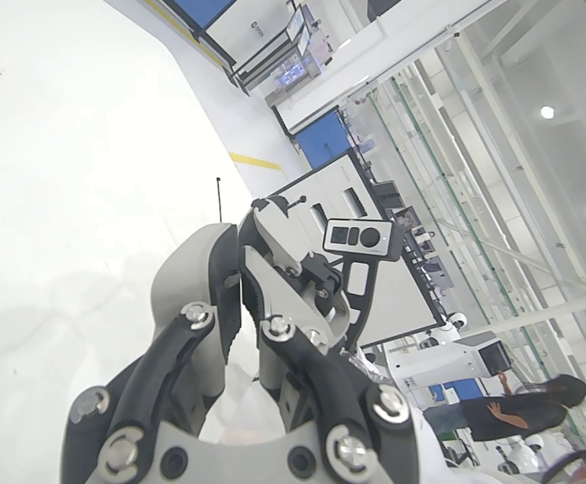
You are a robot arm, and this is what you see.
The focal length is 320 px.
### Report the depth value at pixel [553, 341]. Use a full sentence.
From the viewpoint of this photo, pixel [553, 341] is 4.61m away.

### Pixel [466, 300] and pixel [235, 103]: which one is nearer to the camera? Use a full sentence.
Looking at pixel [466, 300] and pixel [235, 103], what sits nearer the lens is pixel [235, 103].

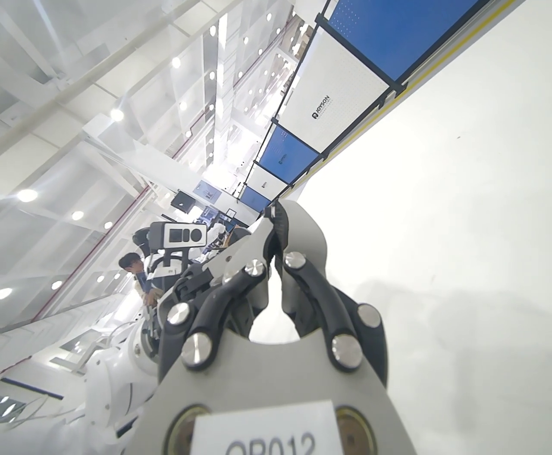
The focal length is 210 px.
### Report the depth value at pixel [102, 228]. Use a full sentence.
From the viewpoint of this photo, pixel [102, 228] is 6.79m away.

### Pixel [413, 130] and pixel [127, 303]: which one is nearer to the camera? Use a full sentence.
Looking at pixel [413, 130] and pixel [127, 303], what sits nearer the lens is pixel [413, 130].

